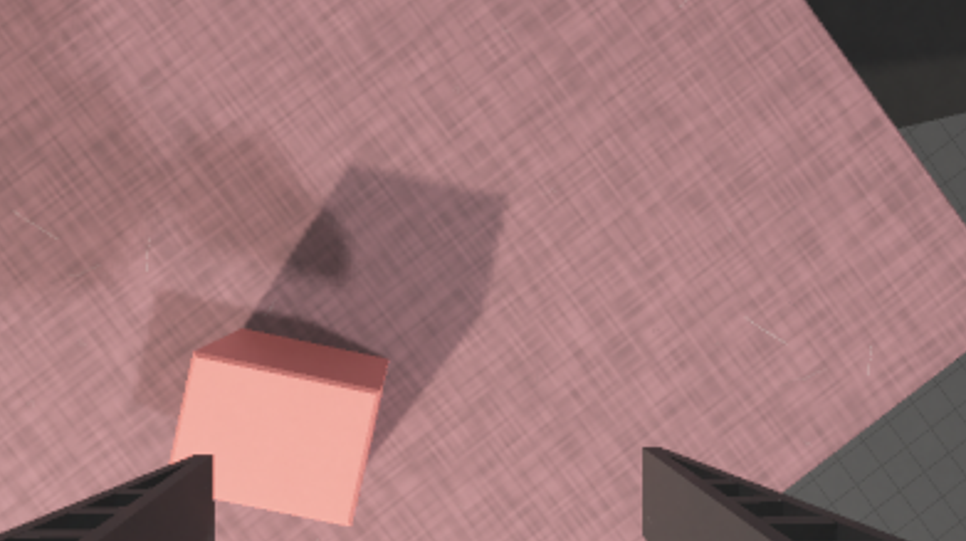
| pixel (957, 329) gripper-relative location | Right by 8.8 inches; up by 0.4 inches; forward by 6.7 inches |
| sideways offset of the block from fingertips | Left by 1.9 inches |
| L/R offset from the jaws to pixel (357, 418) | Left by 0.9 inches |
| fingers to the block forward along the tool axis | 3.8 inches |
